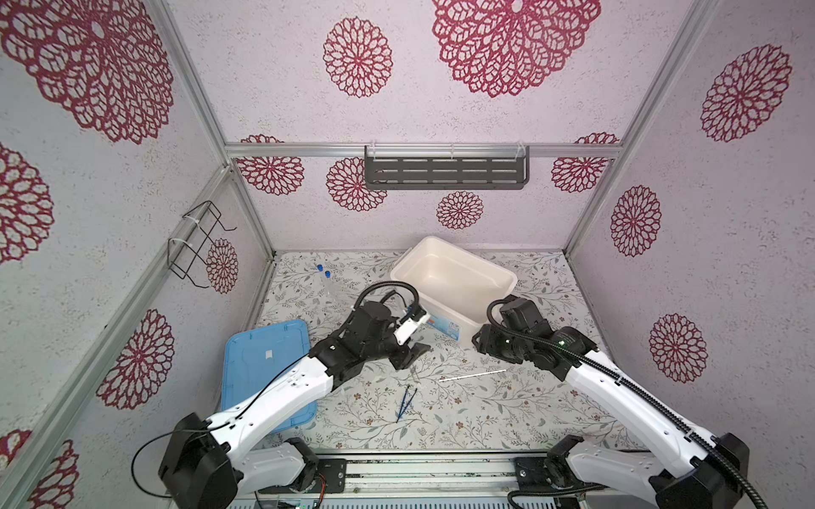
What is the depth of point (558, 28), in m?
0.741
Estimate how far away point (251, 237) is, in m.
1.171
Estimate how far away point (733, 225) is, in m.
0.657
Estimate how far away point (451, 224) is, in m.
1.205
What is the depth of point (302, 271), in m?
1.182
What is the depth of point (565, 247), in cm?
126.4
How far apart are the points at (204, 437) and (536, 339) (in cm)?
56.1
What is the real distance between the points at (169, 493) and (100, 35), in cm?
96.5
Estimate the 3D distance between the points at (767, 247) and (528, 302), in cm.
46.5
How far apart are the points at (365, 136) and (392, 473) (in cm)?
91.7
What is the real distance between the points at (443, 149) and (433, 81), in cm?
17.7
